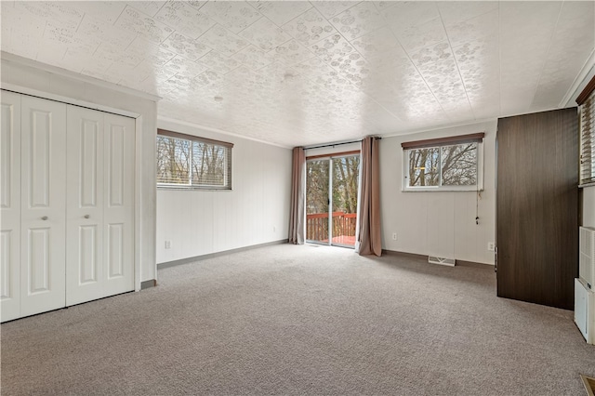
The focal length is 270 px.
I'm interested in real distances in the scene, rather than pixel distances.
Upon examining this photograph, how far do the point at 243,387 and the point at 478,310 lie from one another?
2.40m

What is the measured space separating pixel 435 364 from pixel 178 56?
10.2ft

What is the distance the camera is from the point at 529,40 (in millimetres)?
2053

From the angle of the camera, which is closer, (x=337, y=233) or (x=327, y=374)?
(x=327, y=374)

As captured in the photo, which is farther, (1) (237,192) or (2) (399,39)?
(1) (237,192)

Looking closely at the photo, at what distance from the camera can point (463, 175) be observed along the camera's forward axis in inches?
179

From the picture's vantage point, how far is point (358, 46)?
2.19 m

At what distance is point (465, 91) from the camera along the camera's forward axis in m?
3.09

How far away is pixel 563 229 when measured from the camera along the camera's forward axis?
2.71 meters

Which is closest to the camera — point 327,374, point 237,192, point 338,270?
point 327,374

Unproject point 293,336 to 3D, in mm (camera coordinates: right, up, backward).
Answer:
(-33, -1111, -2158)

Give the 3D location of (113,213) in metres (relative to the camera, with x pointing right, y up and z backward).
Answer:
(-2.04, -0.17, -3.00)

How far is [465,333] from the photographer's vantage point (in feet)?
7.32

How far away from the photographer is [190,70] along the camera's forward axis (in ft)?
8.62

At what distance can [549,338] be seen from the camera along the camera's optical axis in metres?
2.14

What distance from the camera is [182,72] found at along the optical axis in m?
2.69

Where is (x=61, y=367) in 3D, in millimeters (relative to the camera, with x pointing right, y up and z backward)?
(-1530, -1101, -1752)

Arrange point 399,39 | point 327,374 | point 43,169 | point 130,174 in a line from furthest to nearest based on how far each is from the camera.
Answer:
point 130,174, point 43,169, point 399,39, point 327,374

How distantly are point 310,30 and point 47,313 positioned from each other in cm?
342

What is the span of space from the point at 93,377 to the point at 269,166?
15.8 ft

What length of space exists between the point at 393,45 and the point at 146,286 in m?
3.66

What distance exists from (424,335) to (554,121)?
100 inches

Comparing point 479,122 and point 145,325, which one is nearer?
point 145,325
